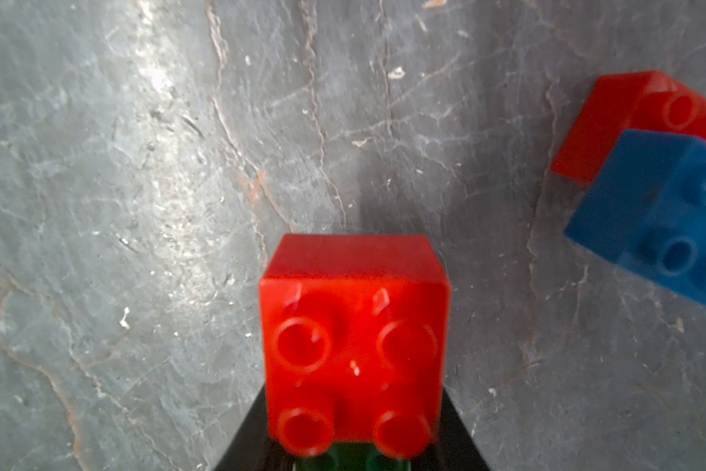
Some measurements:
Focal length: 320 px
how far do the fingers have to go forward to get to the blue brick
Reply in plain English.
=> Approx. 0.2 inches.
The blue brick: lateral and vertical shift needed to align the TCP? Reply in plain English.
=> It needs 3.0 inches right and 2.0 inches up.
